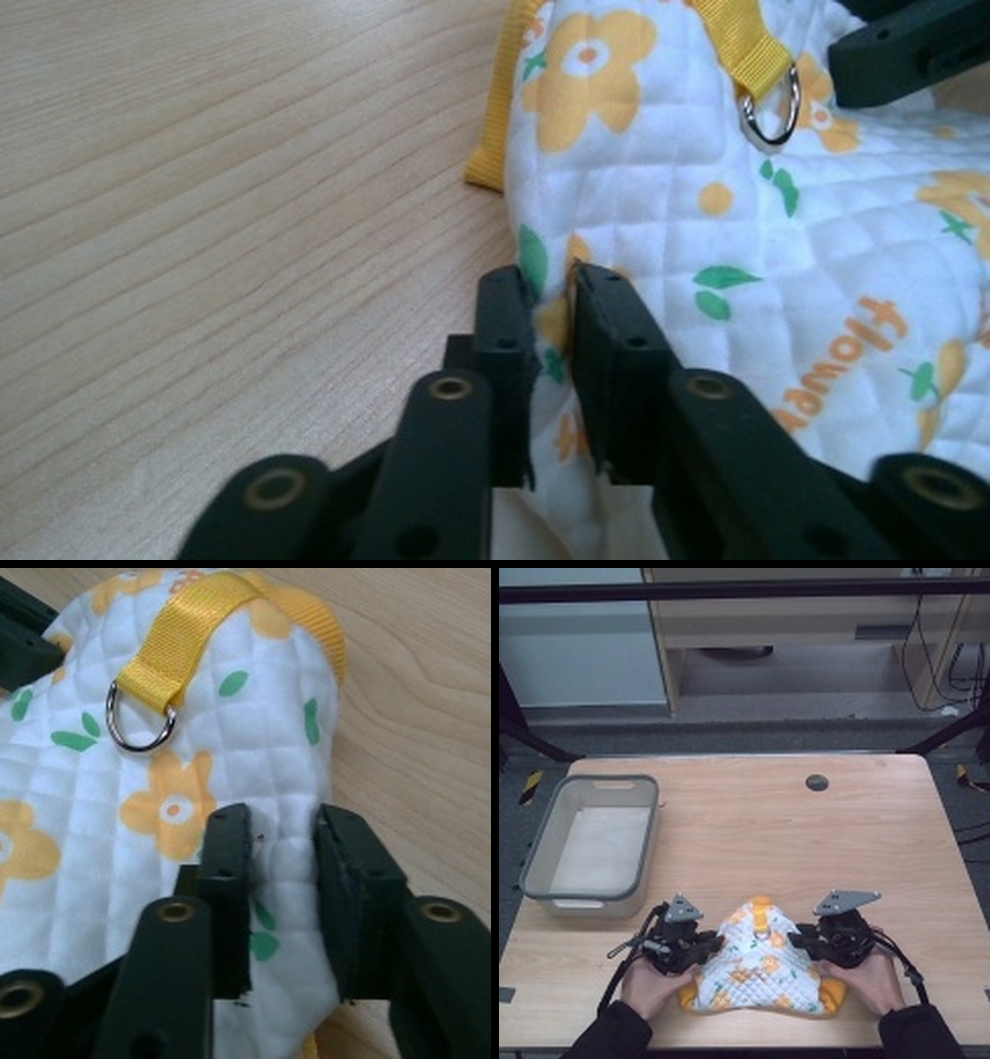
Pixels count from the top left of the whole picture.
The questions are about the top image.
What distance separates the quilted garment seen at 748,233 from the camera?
The camera is 9.2 centimetres from the quilted garment seen at 748,233.
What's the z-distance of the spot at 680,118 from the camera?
I'd say 9.1 centimetres.
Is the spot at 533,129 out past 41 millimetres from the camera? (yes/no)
yes
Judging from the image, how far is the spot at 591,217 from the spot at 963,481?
My estimate is 6.0 centimetres.
